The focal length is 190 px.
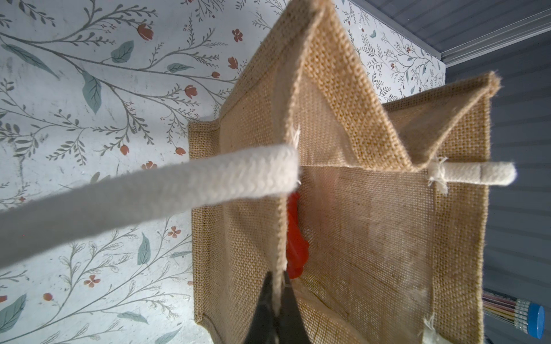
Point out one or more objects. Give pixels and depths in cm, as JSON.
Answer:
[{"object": "bag", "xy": [372, 223], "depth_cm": 19.3}]

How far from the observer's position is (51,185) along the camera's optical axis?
0.192 m

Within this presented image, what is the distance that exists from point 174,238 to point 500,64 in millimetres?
898

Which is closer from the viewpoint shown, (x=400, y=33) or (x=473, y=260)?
(x=473, y=260)

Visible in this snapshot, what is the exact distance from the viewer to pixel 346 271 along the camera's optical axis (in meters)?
0.222

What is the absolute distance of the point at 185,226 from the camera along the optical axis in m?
0.253

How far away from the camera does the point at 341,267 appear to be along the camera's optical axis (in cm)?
22.8

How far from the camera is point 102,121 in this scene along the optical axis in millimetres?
211

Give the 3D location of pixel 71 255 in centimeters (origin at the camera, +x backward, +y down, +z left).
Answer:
(-20.0, 8.2, 21.2)

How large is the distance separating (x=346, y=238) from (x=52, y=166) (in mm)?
317

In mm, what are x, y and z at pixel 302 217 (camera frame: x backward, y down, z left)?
(-287, 64, -41)

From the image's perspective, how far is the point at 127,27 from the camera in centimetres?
22.0

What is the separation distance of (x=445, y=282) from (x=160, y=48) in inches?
14.12

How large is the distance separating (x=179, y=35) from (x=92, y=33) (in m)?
0.087

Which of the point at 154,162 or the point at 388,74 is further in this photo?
the point at 388,74

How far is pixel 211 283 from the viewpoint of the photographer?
252 millimetres

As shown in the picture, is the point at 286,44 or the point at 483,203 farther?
the point at 483,203

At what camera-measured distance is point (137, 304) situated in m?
0.229
